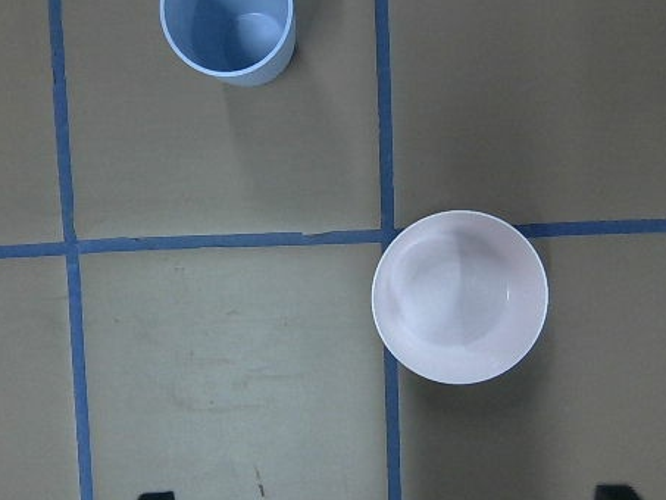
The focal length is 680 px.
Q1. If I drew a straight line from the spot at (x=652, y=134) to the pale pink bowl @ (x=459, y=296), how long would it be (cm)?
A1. 17.9 centimeters.

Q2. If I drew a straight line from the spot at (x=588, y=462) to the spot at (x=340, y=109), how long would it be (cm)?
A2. 32.1 centimeters.

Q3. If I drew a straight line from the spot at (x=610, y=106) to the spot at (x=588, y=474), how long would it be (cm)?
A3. 27.2 centimeters.

